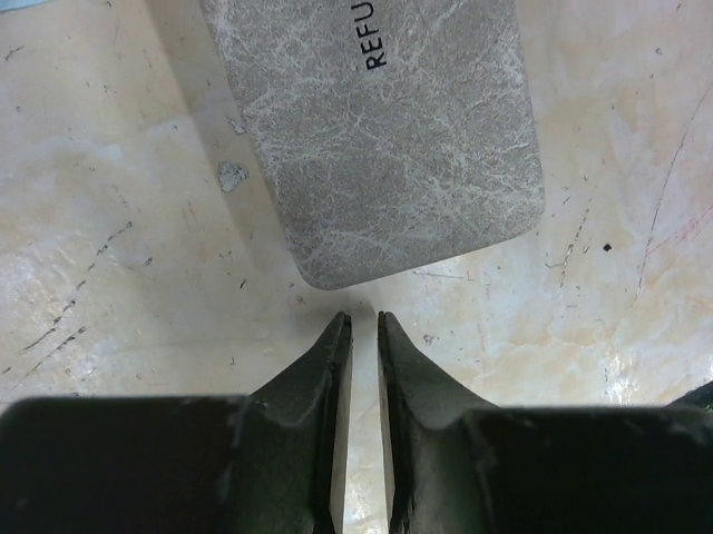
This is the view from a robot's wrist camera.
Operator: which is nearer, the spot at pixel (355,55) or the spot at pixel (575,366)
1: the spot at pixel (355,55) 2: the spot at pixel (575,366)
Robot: 1
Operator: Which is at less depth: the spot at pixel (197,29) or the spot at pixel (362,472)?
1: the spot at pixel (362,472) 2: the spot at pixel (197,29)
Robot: 2
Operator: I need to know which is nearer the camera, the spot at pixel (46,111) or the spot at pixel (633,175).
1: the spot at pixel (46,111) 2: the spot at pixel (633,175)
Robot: 1
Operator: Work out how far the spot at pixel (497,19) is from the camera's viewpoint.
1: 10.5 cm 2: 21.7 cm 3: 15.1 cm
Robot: 1
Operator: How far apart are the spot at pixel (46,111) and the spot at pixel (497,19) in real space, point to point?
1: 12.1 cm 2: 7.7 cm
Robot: 1
